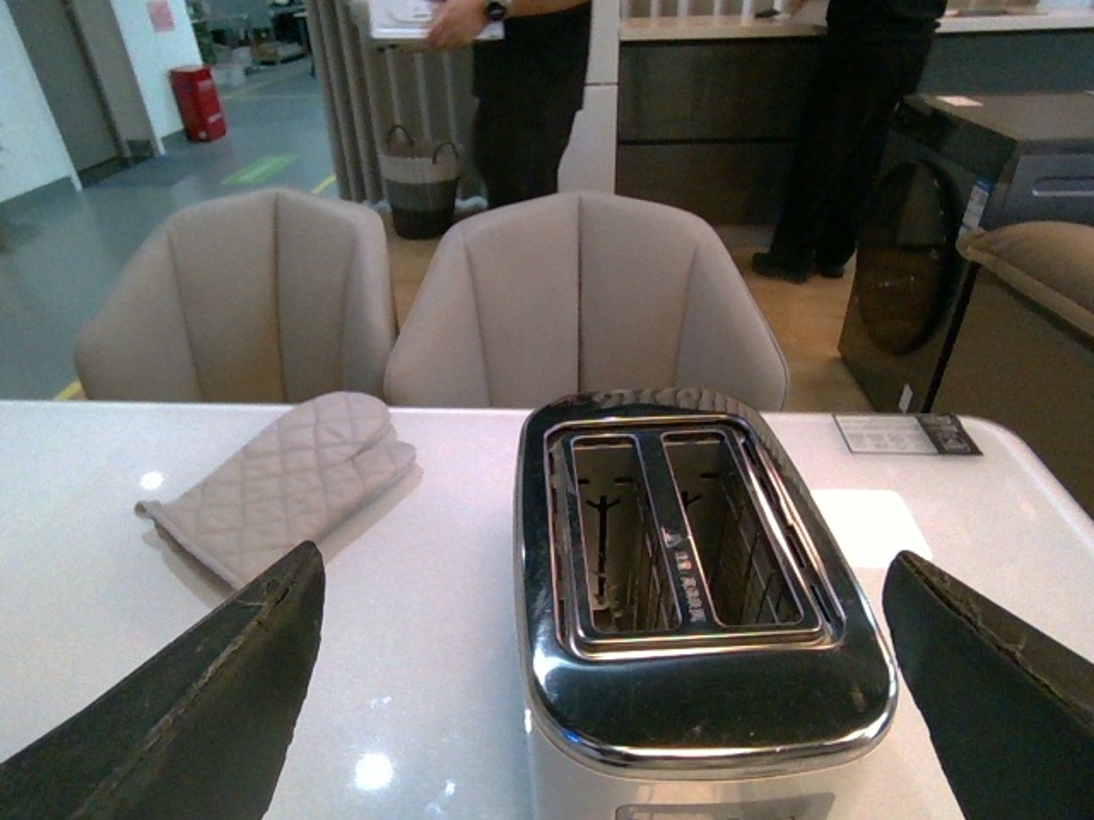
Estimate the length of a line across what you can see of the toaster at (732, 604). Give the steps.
Real size ≈ 15.3 cm
Endpoints: (517, 604), (867, 604)
Size in pixels = 867 - 517 = 350 px
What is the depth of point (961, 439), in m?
0.716
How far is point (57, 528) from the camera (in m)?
0.630
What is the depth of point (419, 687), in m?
0.485
